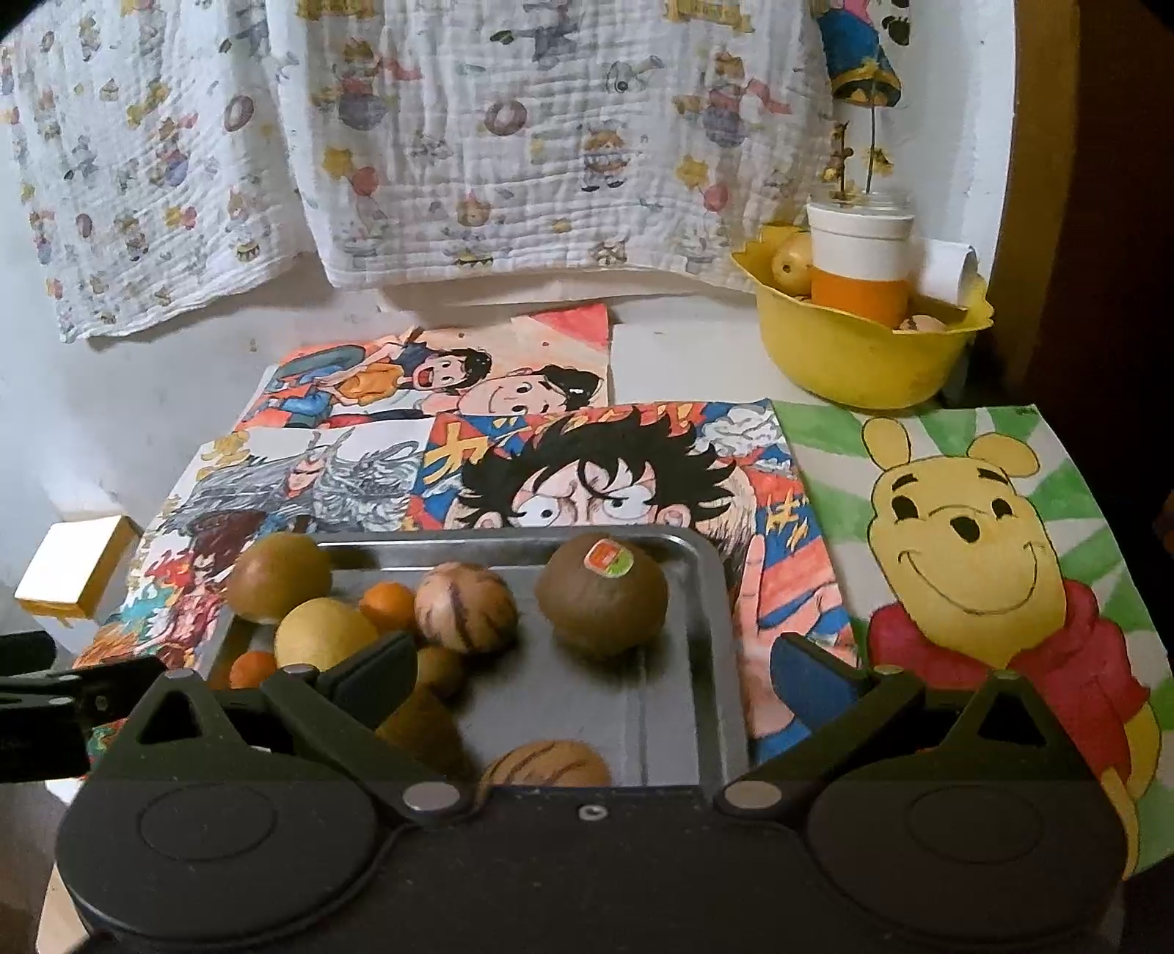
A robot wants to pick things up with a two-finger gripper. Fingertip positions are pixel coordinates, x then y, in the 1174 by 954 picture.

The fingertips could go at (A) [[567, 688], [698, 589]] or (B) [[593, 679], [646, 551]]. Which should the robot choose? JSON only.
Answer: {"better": "B", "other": "slips"}

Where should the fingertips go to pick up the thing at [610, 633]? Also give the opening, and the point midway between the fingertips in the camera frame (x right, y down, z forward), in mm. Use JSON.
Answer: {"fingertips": [[525, 583], [685, 615]], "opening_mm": 85, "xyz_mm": [4, 47, 275]}

